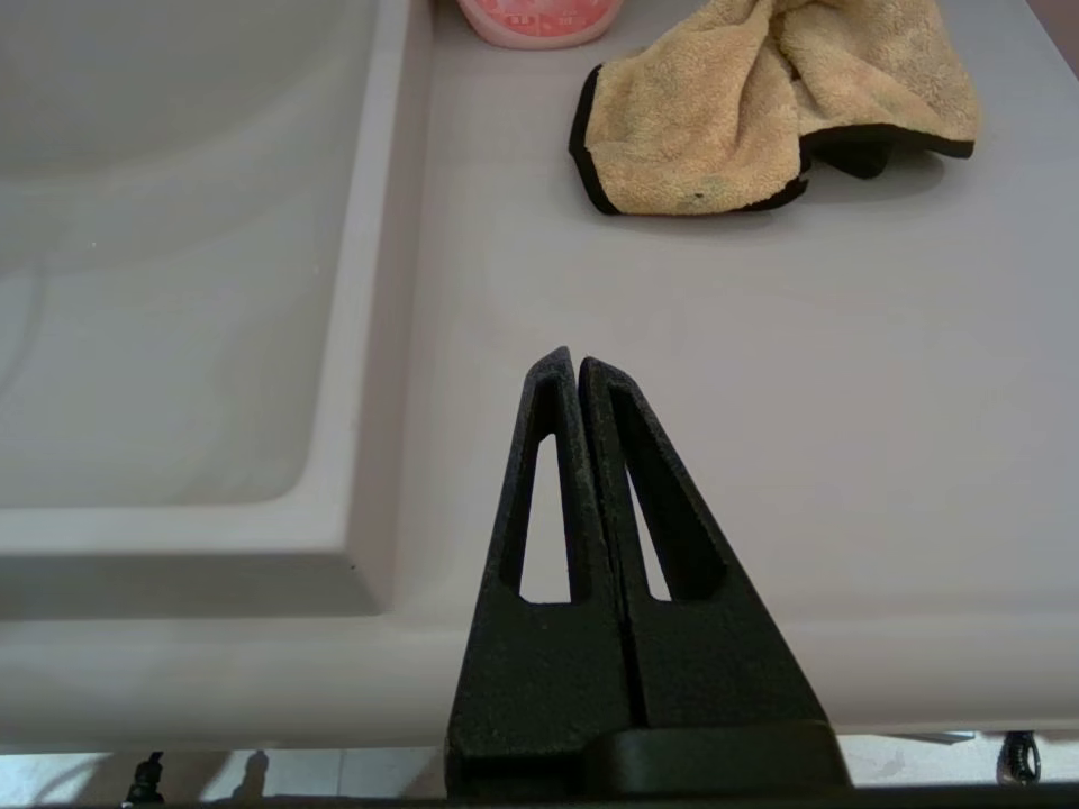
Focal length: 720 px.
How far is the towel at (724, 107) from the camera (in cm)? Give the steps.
Real size ≈ 18.2 cm
Endpoints: (578, 107), (977, 107)
Size in pixels = 977 - 578 = 399 px
Depth = focal length × real size / size in pixels = 720 × 18.2 / 399 = 32.8 cm
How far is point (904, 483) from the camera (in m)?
0.259
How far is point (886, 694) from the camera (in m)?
0.224
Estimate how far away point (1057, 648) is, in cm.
22.8
